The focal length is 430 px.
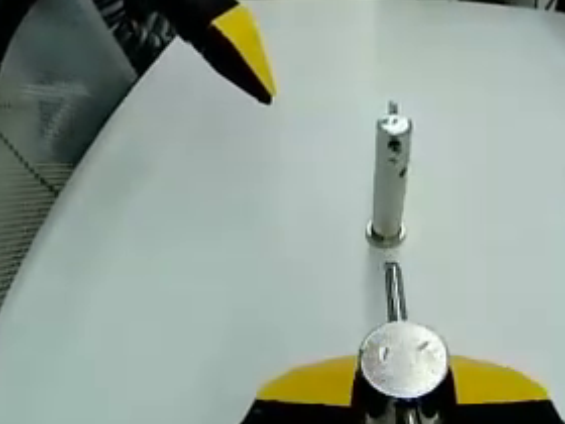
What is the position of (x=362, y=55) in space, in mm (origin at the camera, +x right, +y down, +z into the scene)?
(63, -129, 331)

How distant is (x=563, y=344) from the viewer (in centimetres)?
14.2

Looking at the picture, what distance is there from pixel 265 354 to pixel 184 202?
0.327 ft

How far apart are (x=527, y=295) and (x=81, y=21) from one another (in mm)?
362

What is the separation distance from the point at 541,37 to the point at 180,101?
1.159 feet

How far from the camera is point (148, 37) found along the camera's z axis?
79.6 cm

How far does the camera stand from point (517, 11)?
15.77 inches

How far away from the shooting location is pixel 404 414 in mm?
92

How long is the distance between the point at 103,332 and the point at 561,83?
36.0cm

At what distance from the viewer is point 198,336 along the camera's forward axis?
17.2 cm

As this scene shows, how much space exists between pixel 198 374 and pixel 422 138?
0.602 ft

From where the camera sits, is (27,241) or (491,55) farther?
(491,55)

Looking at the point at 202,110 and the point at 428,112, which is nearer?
the point at 428,112

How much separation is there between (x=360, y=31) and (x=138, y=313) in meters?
0.32

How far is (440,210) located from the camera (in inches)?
8.03

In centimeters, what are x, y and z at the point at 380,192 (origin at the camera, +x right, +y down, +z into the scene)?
(4.1, -0.8, 17.4)

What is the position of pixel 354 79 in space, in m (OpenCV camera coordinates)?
(0.051, -0.098, 0.303)

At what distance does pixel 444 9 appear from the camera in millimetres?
407

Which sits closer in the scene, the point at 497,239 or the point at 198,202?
the point at 497,239

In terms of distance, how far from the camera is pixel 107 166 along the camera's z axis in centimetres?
26.0

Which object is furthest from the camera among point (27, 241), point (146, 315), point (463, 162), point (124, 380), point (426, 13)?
point (426, 13)

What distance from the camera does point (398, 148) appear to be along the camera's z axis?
0.504 ft

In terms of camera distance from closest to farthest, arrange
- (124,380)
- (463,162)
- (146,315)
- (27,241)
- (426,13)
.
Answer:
(124,380)
(146,315)
(463,162)
(27,241)
(426,13)
